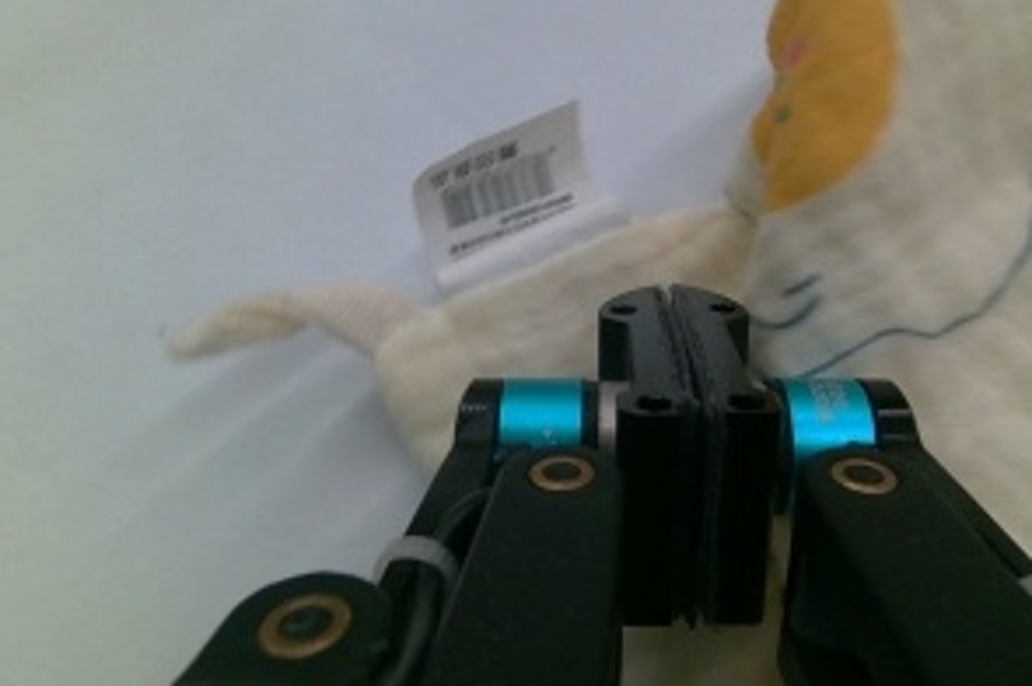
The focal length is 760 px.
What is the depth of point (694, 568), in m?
0.08
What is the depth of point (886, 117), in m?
0.10
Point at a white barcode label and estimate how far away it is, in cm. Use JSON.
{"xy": [516, 197], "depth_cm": 12.7}
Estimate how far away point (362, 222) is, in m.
0.14
